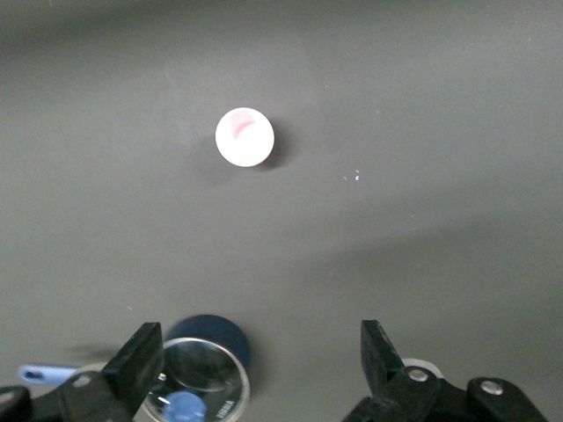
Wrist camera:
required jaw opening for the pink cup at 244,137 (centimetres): 8
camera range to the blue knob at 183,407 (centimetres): 52
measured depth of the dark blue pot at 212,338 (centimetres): 52
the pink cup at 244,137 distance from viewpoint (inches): 19
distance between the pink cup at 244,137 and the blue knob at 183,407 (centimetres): 42
